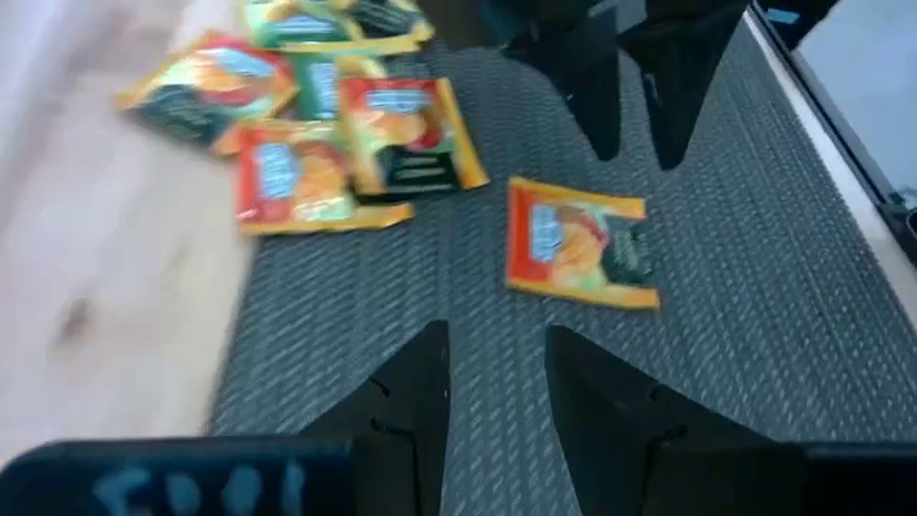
- the lone sachet from gripper fingertips: 13.7 cm
